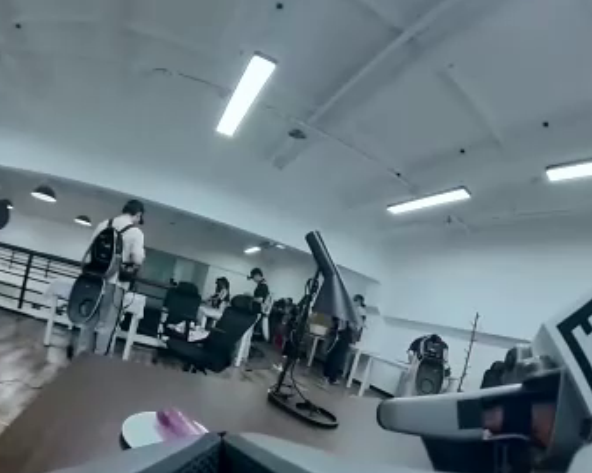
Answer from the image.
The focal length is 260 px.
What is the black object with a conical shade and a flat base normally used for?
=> Lighting a desk or work area
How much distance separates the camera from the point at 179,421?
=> Approximately 0.34 m.
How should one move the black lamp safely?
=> Grip it firmly by its stand and keep it upright, taking care not to pull on any cord.
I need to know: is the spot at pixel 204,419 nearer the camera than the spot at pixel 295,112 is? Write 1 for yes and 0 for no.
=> 1
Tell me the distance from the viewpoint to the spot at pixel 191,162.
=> Approximately 4.08 m.
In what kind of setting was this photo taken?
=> The photo shows a large indoor workspace with white walls, desks and several people.
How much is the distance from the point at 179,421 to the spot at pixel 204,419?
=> Approximately 0.11 m.
